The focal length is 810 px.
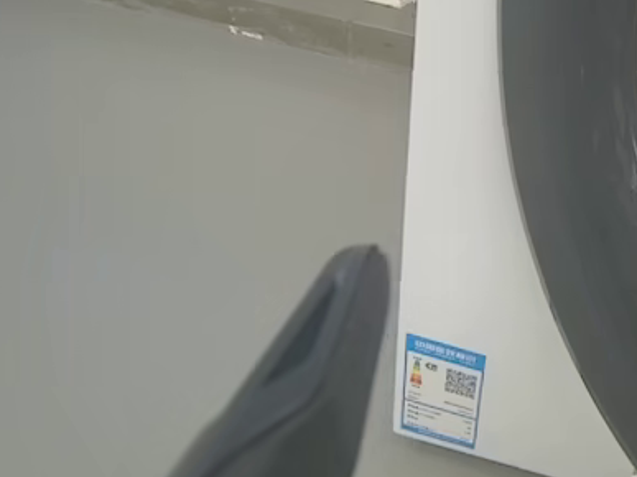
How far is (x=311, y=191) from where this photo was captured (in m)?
1.03

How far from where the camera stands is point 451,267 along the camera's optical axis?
0.58 metres

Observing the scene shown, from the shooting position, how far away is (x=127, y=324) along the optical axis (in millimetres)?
857

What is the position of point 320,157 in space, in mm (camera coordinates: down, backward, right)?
(-104, -1093, 3)

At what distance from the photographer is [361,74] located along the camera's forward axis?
126.5 centimetres

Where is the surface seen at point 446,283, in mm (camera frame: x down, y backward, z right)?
(34, -593, 91)

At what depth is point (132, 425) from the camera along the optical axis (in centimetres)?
75.9

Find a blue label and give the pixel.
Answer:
(441,387)

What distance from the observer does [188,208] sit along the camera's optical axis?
1.00 meters

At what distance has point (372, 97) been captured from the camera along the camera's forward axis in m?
1.21

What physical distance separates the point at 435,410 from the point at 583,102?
32.2 cm

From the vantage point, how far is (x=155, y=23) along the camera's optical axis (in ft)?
4.48
